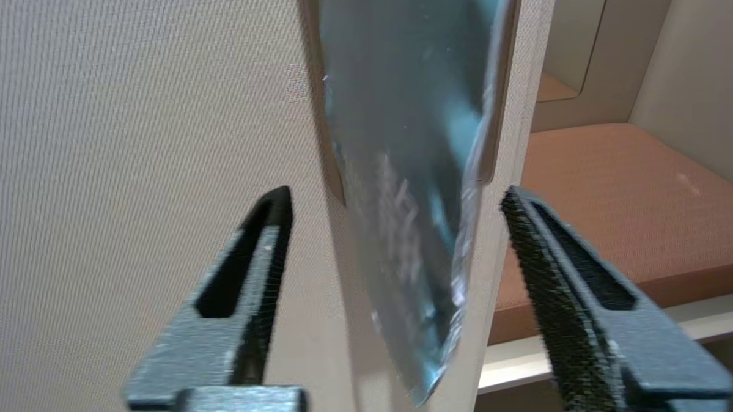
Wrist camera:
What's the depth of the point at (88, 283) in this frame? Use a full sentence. The camera is separated from the point at (88, 283) by 18.5 centimeters.
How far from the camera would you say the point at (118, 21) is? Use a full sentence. Measured from the camera, the point at (118, 21) is 13.0 centimeters away.
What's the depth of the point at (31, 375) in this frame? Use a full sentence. The point at (31, 375) appears at a camera distance of 21.0 centimeters.
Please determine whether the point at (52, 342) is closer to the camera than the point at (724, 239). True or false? true
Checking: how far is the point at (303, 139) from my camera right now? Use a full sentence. The point at (303, 139) sits 16.8 centimeters from the camera.
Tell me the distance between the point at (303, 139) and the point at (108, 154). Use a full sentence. Measured in 3D, the distance from the point at (303, 139) to the point at (108, 154) is 7.5 centimeters.
